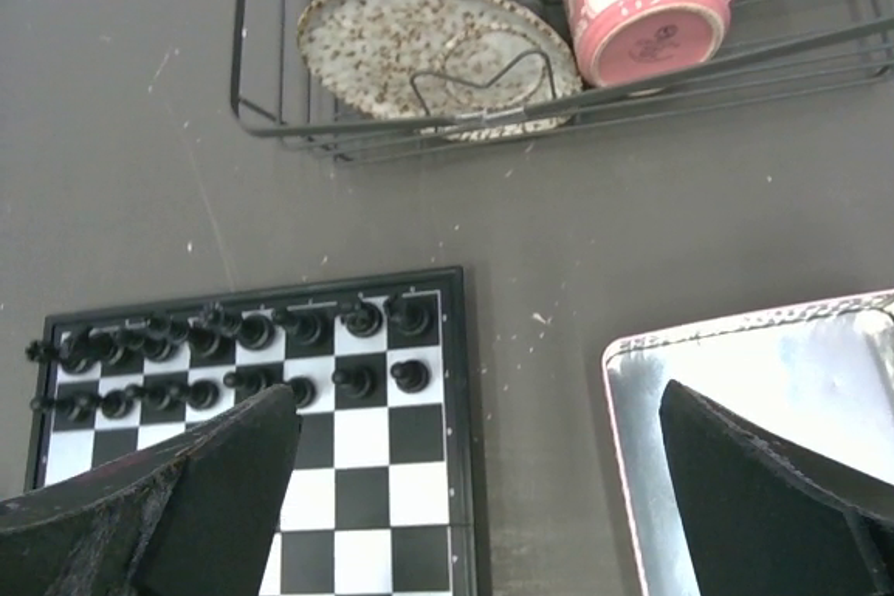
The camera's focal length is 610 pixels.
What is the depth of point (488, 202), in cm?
41.8
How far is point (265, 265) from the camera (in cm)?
44.0
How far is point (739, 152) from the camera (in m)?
0.39
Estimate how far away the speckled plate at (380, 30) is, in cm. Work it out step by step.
Real size ≈ 15.0 cm
Opposite edges: (300, 49), (560, 38)
Size in pixels = sqrt((560 - 300)^2 + (49 - 38)^2) = 260 px
Distance = focal length * real size / size in pixels = 610 * 15.0 / 260 = 35.2 cm
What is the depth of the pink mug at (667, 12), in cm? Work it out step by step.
Real size ≈ 8.7 cm
Opposite edges: (567, 12), (728, 12)
Size in pixels = 728 - 567 = 161 px
Distance = focal length * real size / size in pixels = 610 * 8.7 / 161 = 33.0 cm
